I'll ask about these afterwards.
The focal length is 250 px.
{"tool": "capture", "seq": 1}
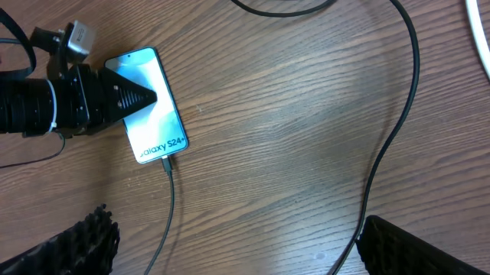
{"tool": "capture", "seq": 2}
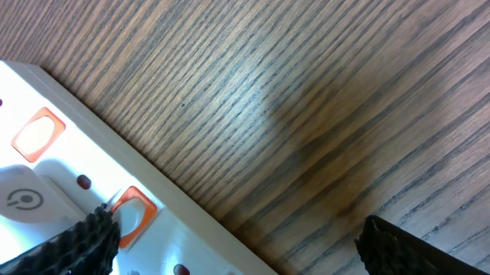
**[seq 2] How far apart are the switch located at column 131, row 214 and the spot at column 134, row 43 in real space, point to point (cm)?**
Around 7.8 cm.

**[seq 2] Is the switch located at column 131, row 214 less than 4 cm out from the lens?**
No

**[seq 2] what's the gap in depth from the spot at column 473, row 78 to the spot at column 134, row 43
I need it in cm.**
The spot at column 134, row 43 is farther by 2.7 cm.

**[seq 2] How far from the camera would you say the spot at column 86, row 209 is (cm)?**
Somewhere near 10.1 cm.

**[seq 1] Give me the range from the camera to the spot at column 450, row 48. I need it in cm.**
Approximately 26.7 cm.

